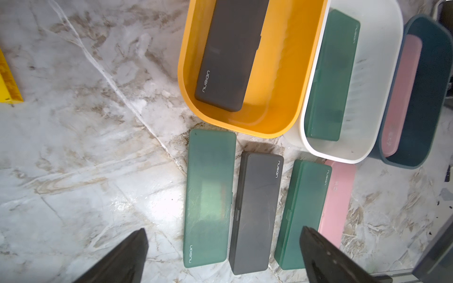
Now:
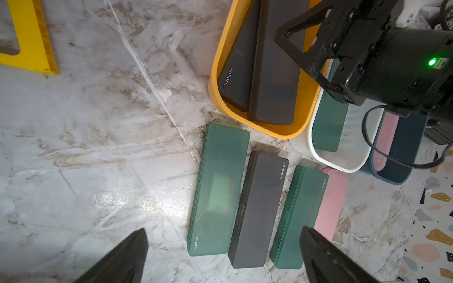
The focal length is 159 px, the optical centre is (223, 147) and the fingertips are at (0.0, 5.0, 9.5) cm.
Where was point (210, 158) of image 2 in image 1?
[195, 166]
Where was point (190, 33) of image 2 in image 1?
[157, 35]
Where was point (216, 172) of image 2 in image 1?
[204, 180]
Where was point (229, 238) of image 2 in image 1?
[227, 244]
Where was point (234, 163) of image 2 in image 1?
[223, 168]
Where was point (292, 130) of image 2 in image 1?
[281, 127]
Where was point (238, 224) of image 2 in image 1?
[235, 229]
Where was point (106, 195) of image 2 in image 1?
[93, 216]
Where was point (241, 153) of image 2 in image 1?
[228, 157]
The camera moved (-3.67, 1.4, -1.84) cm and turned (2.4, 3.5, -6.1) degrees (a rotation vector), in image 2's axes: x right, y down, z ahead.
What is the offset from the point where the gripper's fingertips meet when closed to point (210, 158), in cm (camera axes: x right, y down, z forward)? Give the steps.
In image 1: (195, 166)
Lens distortion: small
With the camera's turn undone = (195, 166) rotated by (-2.4, -3.5, 6.1) degrees = (182, 169)
Parallax in x = 182 − 210 = -28 px
Pixels from centre = 182 − 223 = -41 px
Depth = (focal length × move right − pixels from centre × move ahead) ÷ parallax = (159 × (-3.67) − (-41) × (-1.84)) ÷ (-28) = (-583.53 − 75.44) ÷ (-28) = -658.97 ÷ (-28) = 23.5 cm
Right of the camera = (x − centre x) × depth ÷ focal length = (210 − 223) × 23.5 ÷ 159 = -1.9 cm
Down from the camera = (y − centre y) × depth ÷ focal length = (158 − 147) × 23.5 ÷ 159 = 1.6 cm
From the fingertips = (right, down, depth) − fingertips = (-1.9, 1.6, 23.5) − (0.0, 5.0, 9.5) = (-1.9, -3.4, 14.0) cm
Would the fingertips close on that exact spot? no
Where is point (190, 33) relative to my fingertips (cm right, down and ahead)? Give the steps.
In image 1: (157, 35)
Lens distortion: small
With the camera's turn undone = (157, 35) rotated by (-2.4, -3.5, 6.1) degrees = (159, 35)
Parallax in x = 159 − 190 = -31 px
Pixels from centre = 159 − 223 = -64 px
Depth = (focal length × move right − pixels from centre × move ahead) ÷ parallax = (159 × (-3.67) − (-64) × (-1.84)) ÷ (-31) = (-583.53 − 117.76) ÷ (-31) = -701.29 ÷ (-31) = 22.6 cm
Right of the camera ≈ -4.8 cm
Down from the camera ≈ -15.1 cm
From the fingertips = (right, down, depth) − fingertips = (-4.8, -15.1, 22.6) − (0.0, 5.0, 9.5) = (-4.8, -20.1, 13.1) cm
Would the fingertips close on that exact spot? no
